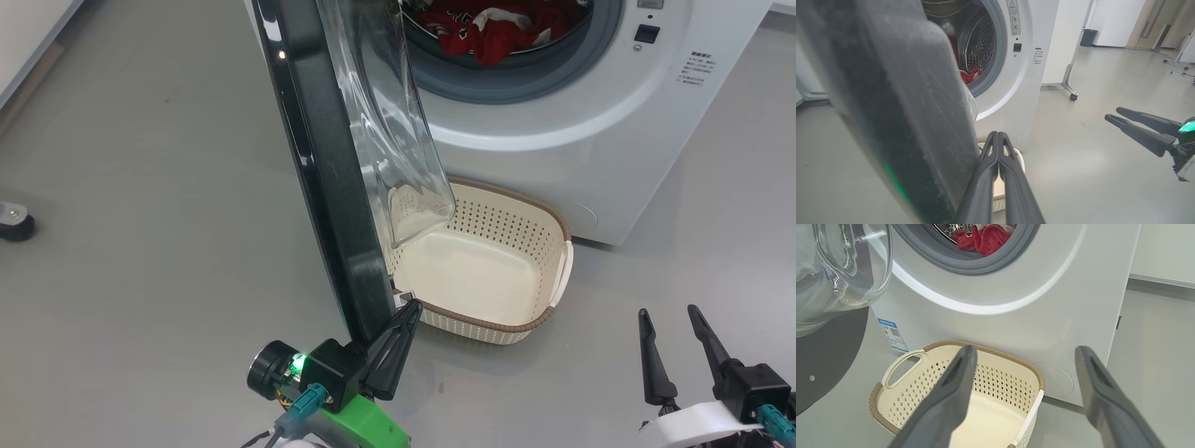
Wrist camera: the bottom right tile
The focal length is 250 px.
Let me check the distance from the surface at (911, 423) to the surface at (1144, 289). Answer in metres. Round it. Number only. 1.17
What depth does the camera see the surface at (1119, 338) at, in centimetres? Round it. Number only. 76
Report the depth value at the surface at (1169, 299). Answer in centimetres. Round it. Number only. 93
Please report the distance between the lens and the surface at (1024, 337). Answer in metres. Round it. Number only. 0.49
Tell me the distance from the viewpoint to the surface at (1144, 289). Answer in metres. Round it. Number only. 1.02
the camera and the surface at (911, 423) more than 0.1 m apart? No
